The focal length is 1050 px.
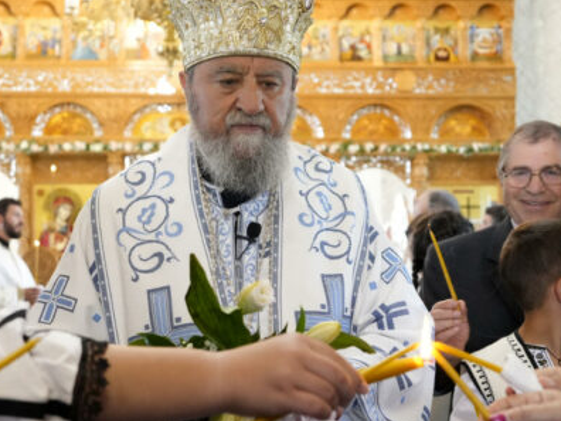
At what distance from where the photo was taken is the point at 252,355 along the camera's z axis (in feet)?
4.29

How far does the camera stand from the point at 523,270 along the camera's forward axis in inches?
106

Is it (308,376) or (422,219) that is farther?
(422,219)

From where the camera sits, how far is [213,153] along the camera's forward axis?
254 centimetres

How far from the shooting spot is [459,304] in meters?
2.60

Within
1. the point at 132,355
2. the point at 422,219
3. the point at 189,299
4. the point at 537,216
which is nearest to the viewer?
the point at 132,355

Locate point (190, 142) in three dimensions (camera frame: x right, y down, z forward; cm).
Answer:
(-22, -17, 262)

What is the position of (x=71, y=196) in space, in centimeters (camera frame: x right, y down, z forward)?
(-246, -17, 1229)

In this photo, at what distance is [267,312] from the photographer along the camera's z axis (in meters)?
2.33

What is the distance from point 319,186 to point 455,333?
0.52 meters

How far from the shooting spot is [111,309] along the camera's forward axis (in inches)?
91.2

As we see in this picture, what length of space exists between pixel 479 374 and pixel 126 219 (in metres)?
0.95

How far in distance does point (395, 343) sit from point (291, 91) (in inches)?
32.4

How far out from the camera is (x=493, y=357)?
2.66 m

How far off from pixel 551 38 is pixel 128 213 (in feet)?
37.8

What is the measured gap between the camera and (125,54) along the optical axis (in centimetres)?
1236

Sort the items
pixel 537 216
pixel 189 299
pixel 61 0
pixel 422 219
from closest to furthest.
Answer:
pixel 189 299
pixel 537 216
pixel 422 219
pixel 61 0

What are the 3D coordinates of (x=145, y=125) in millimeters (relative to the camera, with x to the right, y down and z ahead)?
(-1593, -1000, 12384)

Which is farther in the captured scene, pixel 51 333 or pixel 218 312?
pixel 218 312

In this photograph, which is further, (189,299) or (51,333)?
(189,299)

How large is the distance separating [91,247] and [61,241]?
985cm

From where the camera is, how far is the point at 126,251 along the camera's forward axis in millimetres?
2392

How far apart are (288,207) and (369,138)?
33.2 feet
